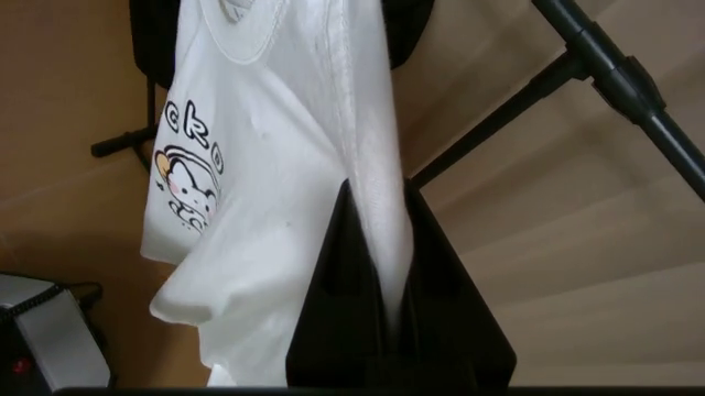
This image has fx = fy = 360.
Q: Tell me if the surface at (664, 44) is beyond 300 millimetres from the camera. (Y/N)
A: Y
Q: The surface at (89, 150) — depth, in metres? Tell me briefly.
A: The distance between the lens and the surface at (89, 150) is 1.127 metres.
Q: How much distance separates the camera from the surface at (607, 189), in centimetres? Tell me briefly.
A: The surface at (607, 189) is at a depth of 60.2 centimetres.
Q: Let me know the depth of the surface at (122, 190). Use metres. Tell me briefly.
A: In this image, the depth of the surface at (122, 190) is roughly 1.132 metres.
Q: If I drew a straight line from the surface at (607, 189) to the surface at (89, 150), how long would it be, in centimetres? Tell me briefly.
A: The straight-line distance between the surface at (607, 189) and the surface at (89, 150) is 139.7 centimetres.
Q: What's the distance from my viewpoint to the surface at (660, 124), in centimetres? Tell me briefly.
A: The surface at (660, 124) has a depth from the camera of 28.5 centimetres.
